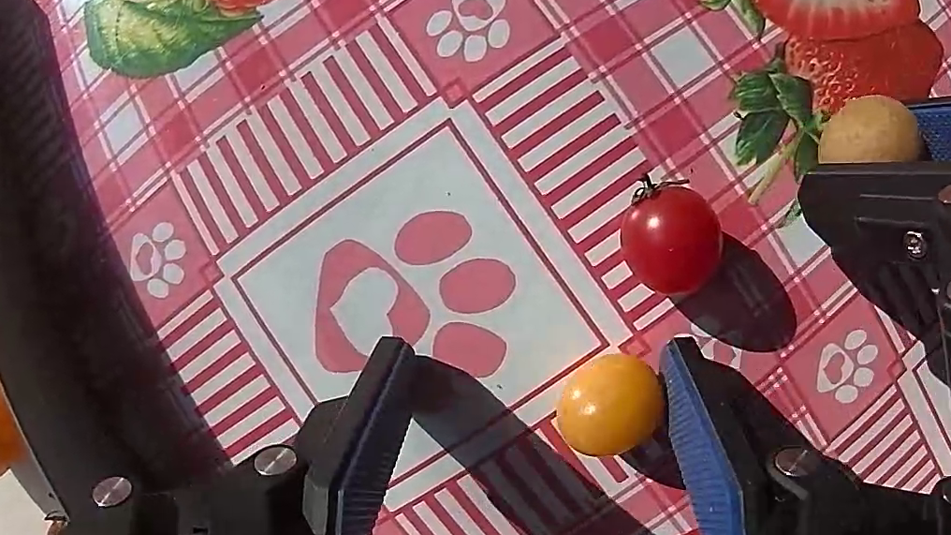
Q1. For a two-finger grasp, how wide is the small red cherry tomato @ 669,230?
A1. 0.02 meters

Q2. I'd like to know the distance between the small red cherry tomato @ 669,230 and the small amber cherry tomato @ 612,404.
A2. 0.04 meters

